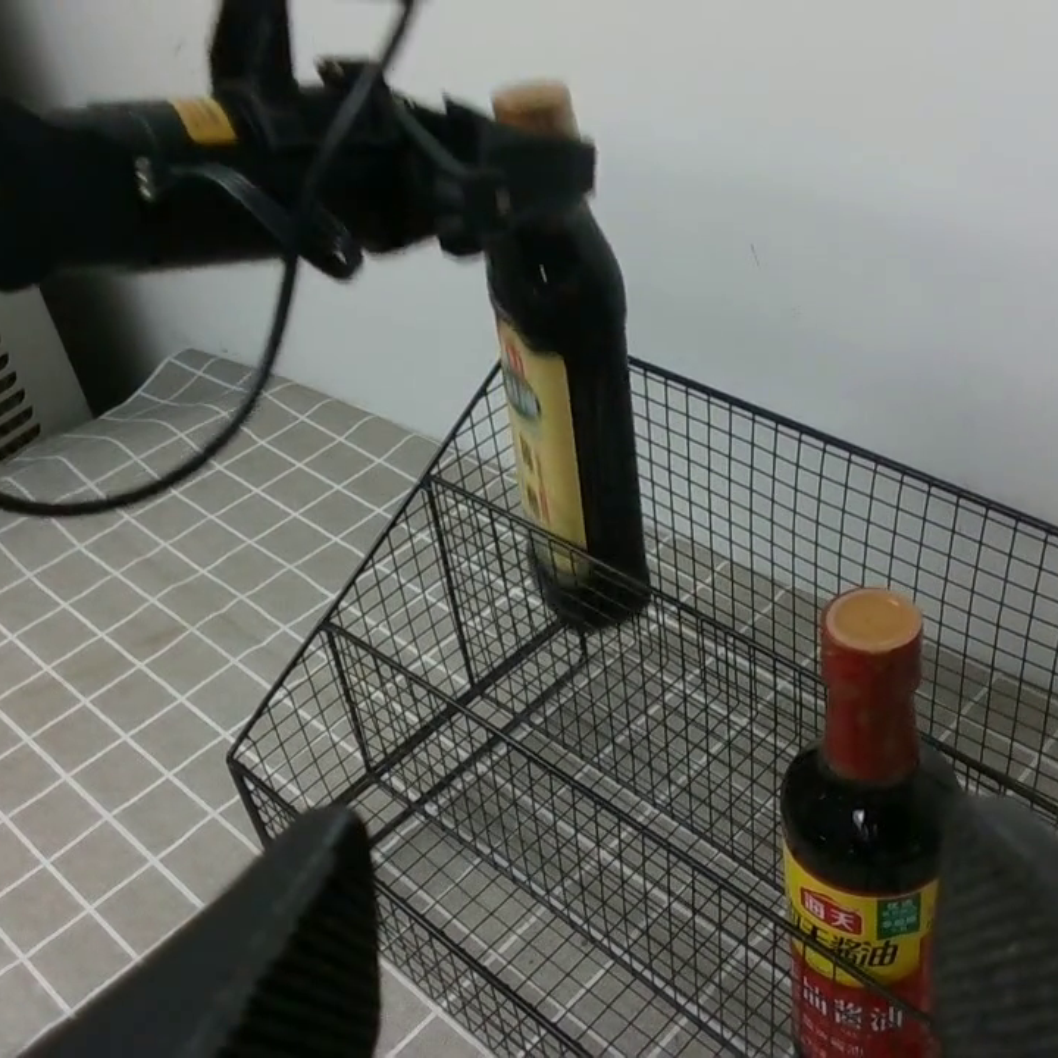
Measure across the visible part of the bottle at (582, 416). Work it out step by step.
Actual span ≈ 5.5 cm
Endpoints: (512, 427), (631, 410)
Apparent span = sqrt((631 - 512)^2 + (427 - 410)^2) = 120 px
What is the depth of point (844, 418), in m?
0.777
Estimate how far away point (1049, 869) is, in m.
0.098
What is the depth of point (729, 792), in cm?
75.7
